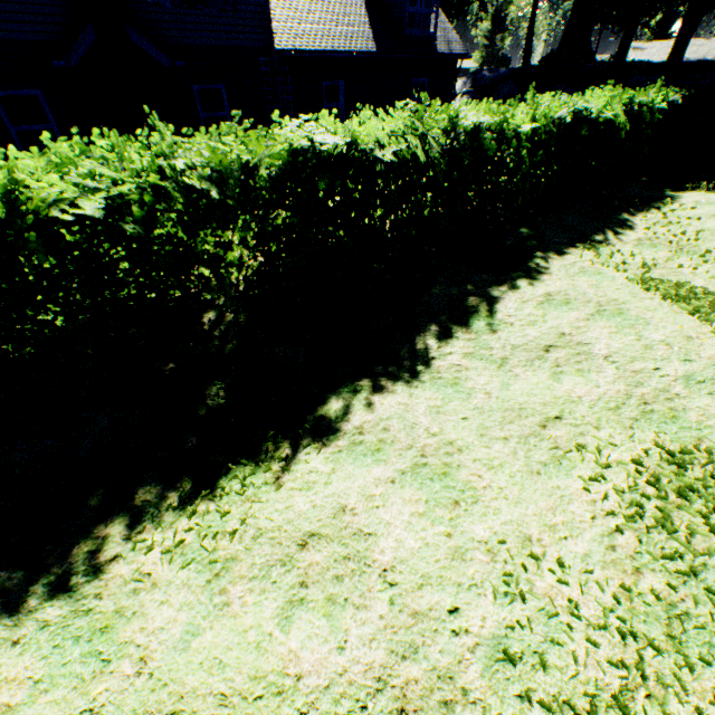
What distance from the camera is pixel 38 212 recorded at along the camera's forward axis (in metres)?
3.39

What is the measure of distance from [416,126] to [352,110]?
11134mm

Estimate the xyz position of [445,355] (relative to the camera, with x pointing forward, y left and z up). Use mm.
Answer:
(4992, -1225, 23)

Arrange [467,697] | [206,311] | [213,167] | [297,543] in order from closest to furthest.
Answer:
[467,697] < [297,543] < [213,167] < [206,311]

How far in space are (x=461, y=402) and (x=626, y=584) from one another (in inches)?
83.4

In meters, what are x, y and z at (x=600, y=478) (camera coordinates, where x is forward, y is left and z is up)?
(3.46, -2.35, -1.17)

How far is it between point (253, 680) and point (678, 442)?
4.44 m

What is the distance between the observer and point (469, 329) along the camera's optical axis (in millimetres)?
5363

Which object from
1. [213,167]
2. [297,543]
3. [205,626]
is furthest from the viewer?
[213,167]

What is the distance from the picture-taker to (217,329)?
16.7 feet

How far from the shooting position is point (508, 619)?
250cm

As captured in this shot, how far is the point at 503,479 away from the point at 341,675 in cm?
208

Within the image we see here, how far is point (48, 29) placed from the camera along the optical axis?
29.2 feet

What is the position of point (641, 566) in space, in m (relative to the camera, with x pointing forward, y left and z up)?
(2.79, -2.22, -1.64)

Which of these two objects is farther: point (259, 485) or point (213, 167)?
point (213, 167)

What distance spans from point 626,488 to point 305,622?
307cm

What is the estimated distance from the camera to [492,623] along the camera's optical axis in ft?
8.11

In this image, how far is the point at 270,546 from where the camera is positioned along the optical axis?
302 cm

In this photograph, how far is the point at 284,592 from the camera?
9.00 feet

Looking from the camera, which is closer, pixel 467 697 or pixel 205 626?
pixel 467 697

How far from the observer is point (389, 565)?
280cm

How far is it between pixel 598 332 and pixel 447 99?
1819 cm

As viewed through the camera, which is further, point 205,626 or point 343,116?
point 343,116
